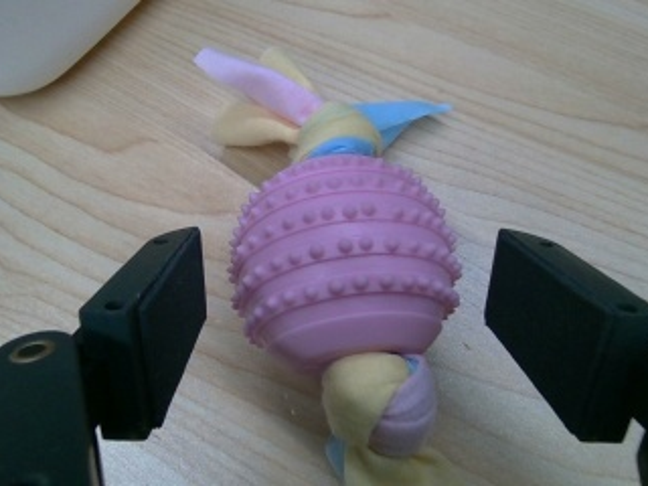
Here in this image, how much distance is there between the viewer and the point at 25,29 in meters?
0.145

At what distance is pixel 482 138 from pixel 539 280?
9.0cm

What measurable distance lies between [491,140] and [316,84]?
0.068 m

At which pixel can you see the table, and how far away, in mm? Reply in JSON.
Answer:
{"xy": [592, 122], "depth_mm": 162}

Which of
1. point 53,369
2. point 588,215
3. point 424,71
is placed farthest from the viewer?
point 424,71

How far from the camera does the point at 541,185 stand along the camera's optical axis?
15.4 cm

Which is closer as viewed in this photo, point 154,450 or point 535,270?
point 535,270

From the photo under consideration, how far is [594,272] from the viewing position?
3.17 inches

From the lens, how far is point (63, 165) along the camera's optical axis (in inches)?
6.30

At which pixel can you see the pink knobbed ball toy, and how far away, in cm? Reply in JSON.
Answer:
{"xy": [345, 266], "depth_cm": 8.8}

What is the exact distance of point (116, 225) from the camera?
0.496 ft

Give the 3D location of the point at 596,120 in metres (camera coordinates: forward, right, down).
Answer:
(0.162, 0.099, -0.045)

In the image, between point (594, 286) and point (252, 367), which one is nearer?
point (594, 286)

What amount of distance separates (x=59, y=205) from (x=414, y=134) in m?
0.131

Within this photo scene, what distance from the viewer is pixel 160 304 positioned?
7.5 centimetres

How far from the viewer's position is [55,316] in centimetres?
14.1

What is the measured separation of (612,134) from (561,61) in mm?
35

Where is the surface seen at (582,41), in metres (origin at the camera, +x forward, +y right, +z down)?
(0.174, 0.101, -0.079)

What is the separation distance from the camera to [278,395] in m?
0.132
